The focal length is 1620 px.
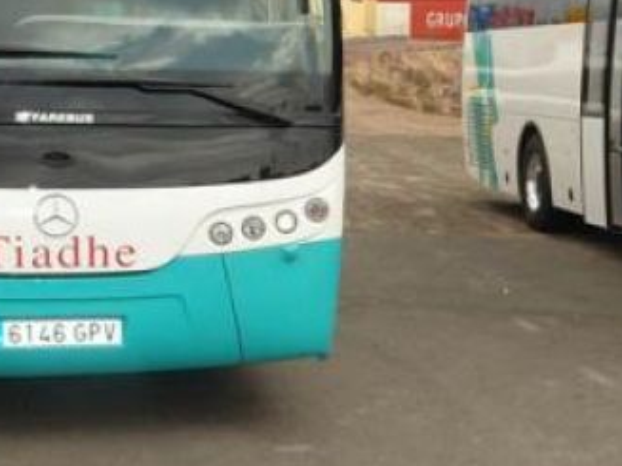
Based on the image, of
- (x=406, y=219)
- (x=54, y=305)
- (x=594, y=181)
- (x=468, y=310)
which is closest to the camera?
(x=54, y=305)

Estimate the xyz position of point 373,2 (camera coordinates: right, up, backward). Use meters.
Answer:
(2.75, 10.22, -72.12)

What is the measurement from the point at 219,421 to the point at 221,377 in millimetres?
972

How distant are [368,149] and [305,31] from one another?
1998cm

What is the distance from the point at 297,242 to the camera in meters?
6.94

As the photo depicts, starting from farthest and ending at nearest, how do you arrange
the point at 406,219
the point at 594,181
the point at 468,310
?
the point at 406,219 → the point at 594,181 → the point at 468,310

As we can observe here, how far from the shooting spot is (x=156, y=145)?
6720mm

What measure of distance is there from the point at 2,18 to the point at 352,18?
62.7m

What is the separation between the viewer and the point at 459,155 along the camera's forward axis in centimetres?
2627

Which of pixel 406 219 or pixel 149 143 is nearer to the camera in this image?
pixel 149 143

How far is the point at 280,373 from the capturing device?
8.70 m

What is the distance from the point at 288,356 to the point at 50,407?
4.68 feet

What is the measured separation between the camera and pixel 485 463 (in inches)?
269

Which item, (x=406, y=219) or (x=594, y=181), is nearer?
(x=594, y=181)

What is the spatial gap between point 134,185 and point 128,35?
0.63m

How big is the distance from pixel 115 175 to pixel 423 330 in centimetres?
382

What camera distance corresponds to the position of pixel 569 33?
14418 mm

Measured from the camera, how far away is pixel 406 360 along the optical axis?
913 cm

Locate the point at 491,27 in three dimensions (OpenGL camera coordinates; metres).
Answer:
(1.92, 2.20, -17.28)

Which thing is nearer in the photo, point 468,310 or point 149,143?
point 149,143

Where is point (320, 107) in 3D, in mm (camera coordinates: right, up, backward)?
(41, 531, -6917)

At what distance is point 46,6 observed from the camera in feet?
22.5

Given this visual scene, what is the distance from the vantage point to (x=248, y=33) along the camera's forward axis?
6.91 metres
